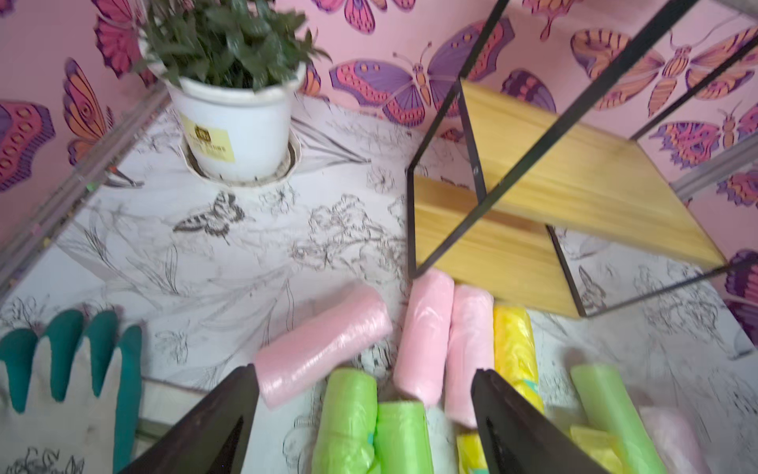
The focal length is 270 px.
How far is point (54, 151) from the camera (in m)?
0.337
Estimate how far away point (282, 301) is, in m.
0.308
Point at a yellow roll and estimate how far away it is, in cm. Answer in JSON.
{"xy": [514, 336], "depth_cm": 31.5}
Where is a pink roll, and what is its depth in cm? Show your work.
Position in the image: (298, 359)
Endpoints: (305, 322), (334, 367)
Apparent size = √((334 − 305)² + (367 − 322)²) = 54 px
Real size ≈ 4.9 cm
Distance = focal length × real size ÷ apparent size = 270 × 4.9 ÷ 54 = 24.5 cm
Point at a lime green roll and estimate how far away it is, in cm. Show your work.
Position in the image: (401, 438)
Endpoints: (374, 441), (428, 436)
Apparent size = √((428 − 374)² + (441 − 436)²) = 54 px
Real size ≈ 4.8 cm
Distance = focal length × real size ÷ apparent size = 270 × 4.8 ÷ 54 = 24.0 cm
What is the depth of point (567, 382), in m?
0.355
